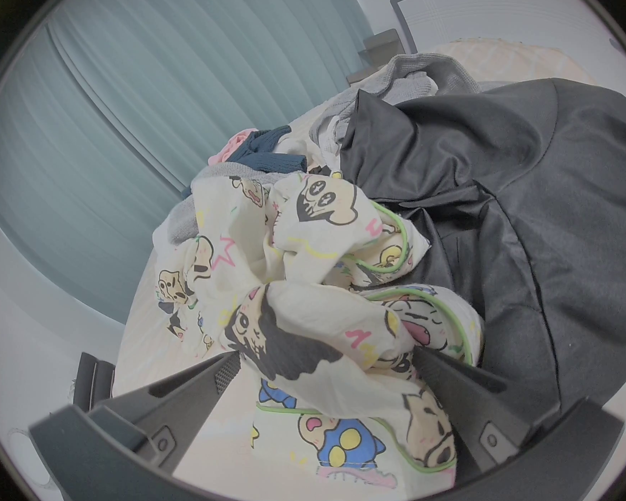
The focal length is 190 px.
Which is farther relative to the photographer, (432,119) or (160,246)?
(160,246)

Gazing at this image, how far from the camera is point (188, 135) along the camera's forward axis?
90.5 centimetres

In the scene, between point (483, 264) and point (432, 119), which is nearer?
point (483, 264)

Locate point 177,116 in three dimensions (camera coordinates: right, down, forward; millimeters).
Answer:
(-809, -800, 810)

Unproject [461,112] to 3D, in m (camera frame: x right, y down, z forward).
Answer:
(0.108, -0.104, 0.093)

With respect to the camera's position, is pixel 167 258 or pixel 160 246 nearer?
pixel 167 258

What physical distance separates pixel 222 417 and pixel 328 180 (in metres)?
0.222

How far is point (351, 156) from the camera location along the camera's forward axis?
179 millimetres

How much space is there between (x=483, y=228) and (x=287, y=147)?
30.5 centimetres

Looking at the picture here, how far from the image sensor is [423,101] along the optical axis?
0.123 metres

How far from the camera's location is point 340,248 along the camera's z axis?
88 mm

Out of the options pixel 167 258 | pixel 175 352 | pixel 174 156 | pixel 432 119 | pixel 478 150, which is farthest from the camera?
pixel 174 156

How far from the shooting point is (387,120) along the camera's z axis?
0.143 m

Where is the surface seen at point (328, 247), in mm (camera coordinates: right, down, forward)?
(8, -1, 90)

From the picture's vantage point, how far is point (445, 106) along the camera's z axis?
0.342 ft

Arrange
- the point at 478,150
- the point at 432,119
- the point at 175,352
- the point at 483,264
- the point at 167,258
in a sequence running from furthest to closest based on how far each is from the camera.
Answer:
the point at 175,352 > the point at 167,258 > the point at 432,119 > the point at 478,150 > the point at 483,264

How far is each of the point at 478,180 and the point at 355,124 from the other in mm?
141

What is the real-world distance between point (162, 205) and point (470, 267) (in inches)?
60.76

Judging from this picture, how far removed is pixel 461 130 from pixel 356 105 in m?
0.109

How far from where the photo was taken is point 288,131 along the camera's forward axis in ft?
0.977

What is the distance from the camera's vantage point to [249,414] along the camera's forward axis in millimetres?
119

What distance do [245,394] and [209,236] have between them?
140mm

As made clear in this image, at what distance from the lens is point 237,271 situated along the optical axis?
107mm
